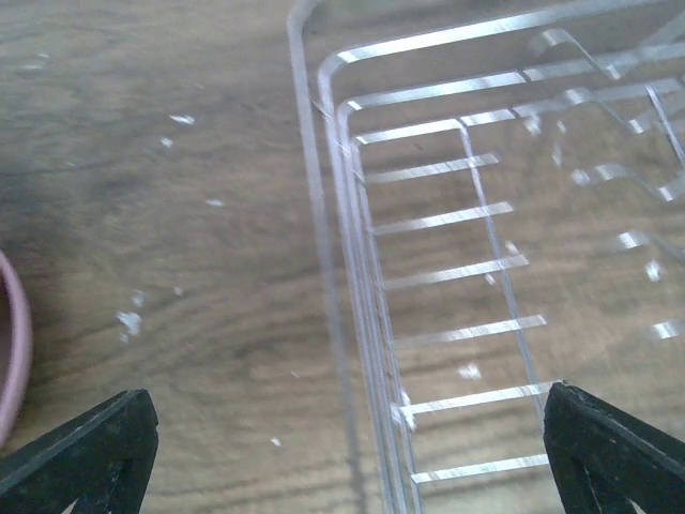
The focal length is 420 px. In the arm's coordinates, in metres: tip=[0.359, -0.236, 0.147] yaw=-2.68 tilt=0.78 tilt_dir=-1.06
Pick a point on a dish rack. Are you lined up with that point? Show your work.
Dish rack: pixel (541, 80)
Where the gripper would land if lowered vertically: (364, 411)
Error right in the image ~ 0.121 m
Error up in the image ~ 0.203 m
Image right, in the arm's axes = (cos(yaw), sin(yaw)) = (cos(-2.68), sin(-2.68)) = (-0.895, -0.445)
Image up, in the arm's axes = (-sin(yaw), cos(yaw)) = (0.445, -0.895)
Move = error right * image right + error up * image up = 0.121 * (-0.895, -0.445) + 0.203 * (0.445, -0.895) = (-0.018, -0.236) m
Goal = tip + move = (0.359, -0.236) + (-0.018, -0.236) = (0.341, -0.472) m
Distance to move = sqrt((-0.018)**2 + (-0.236)**2) = 0.237 m
Lined up (within 0.02 m)? 0.237 >= 0.02, so no
